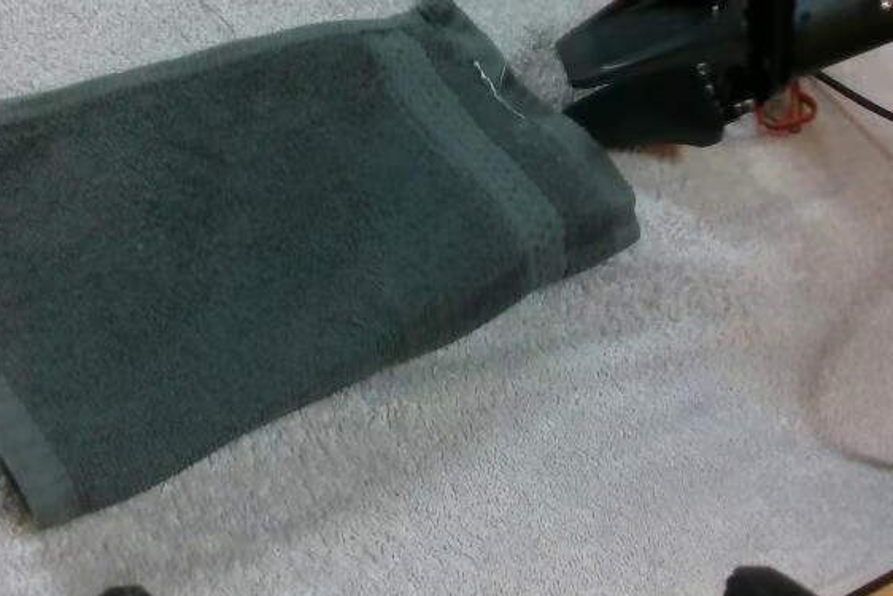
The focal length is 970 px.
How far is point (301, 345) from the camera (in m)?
0.354
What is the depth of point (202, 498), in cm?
32.0
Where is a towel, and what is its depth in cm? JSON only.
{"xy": [240, 272], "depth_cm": 35.4}
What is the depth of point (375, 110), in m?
0.409
